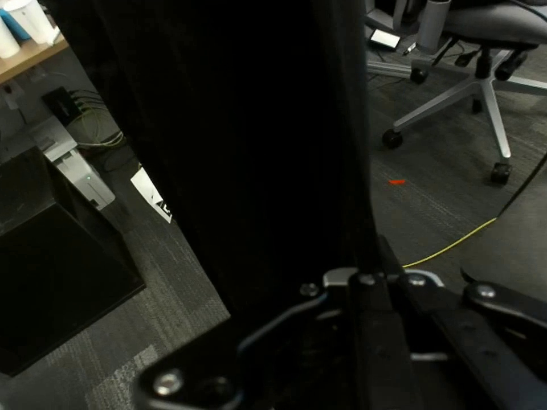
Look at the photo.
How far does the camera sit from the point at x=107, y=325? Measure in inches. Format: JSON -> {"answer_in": 57.9}
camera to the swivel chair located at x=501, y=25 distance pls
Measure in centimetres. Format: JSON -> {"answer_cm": 105.0}
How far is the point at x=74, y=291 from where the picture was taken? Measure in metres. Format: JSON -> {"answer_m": 1.373}
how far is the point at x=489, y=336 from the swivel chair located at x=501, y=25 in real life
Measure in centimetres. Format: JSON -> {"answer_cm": 120.4}
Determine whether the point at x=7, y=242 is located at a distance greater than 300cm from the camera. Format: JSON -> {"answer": false}
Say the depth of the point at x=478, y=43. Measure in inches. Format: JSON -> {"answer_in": 44.8}
